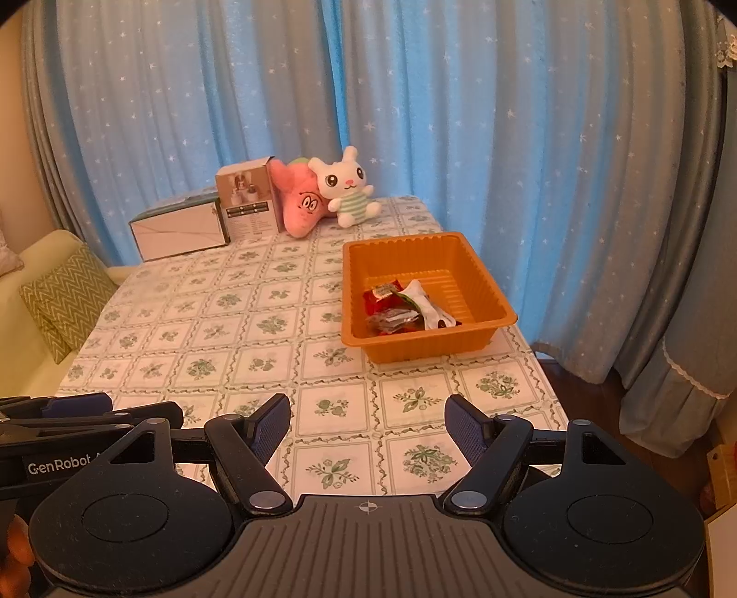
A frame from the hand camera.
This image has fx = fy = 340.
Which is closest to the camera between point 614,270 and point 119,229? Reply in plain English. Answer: Point 614,270.
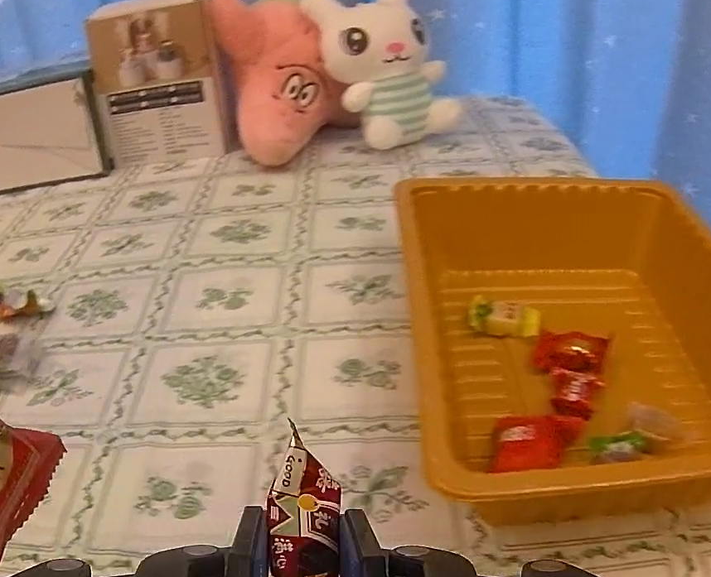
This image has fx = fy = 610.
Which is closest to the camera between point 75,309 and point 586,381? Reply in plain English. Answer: Point 586,381.
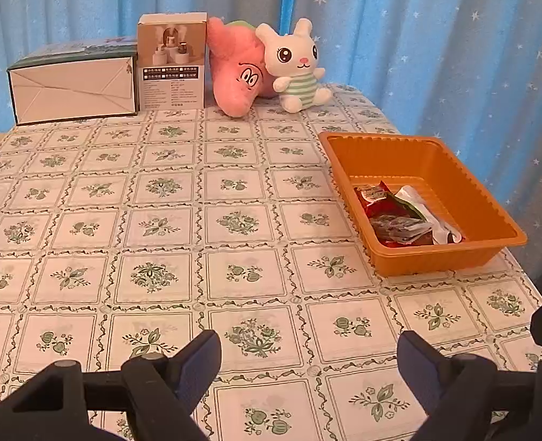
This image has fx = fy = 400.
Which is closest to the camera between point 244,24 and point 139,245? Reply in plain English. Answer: Point 139,245.
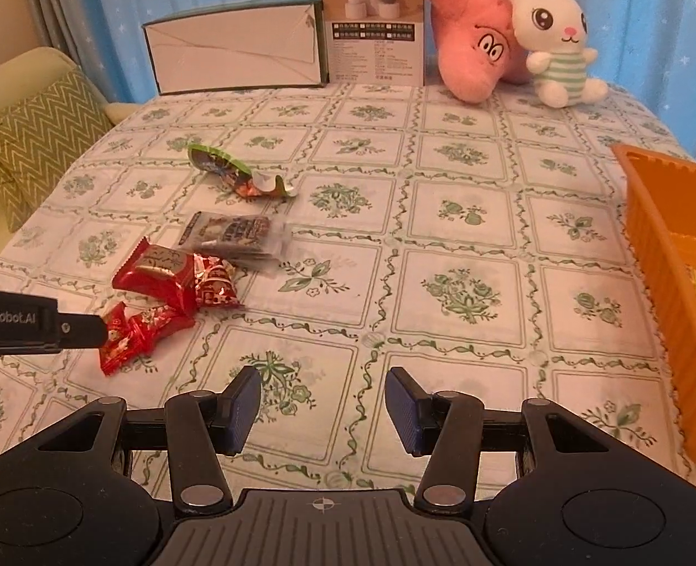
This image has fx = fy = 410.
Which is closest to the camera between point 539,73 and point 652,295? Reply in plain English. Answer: Point 652,295.
